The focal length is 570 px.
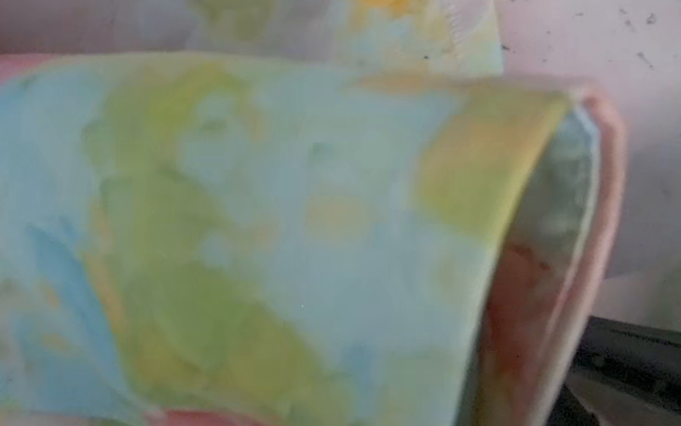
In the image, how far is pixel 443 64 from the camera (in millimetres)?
146

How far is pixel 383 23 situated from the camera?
0.476 ft

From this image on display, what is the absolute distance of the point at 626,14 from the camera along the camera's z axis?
0.155m

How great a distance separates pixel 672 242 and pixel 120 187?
14.3 centimetres

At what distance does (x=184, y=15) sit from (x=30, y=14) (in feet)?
0.138

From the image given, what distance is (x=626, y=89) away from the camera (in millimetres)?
155

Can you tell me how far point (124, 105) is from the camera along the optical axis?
0.329 ft

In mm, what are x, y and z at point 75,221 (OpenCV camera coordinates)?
(-43, 2, 102)

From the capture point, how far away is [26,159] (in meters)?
0.108

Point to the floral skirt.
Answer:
(157,254)

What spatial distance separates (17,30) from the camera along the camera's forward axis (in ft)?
0.544

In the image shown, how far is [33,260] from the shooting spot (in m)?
0.109

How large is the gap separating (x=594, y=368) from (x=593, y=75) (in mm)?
83

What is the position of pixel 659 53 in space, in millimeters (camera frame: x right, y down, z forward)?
(92, -43, 153)
